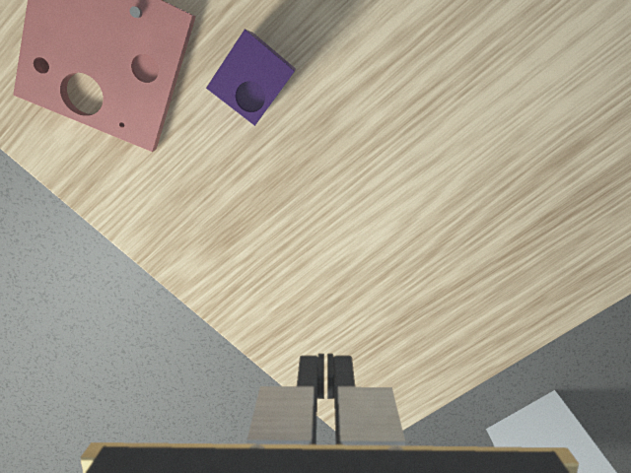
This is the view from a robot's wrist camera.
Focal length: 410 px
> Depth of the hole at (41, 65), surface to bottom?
0.013 m
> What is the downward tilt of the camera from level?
66 deg
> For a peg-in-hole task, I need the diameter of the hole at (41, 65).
0.016 m
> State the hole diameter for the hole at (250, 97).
0.030 m
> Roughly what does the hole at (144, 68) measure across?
0.029 m
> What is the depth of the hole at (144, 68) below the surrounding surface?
0.007 m
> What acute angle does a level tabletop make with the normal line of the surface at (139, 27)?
90 deg
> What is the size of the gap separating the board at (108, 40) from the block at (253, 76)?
0.044 m
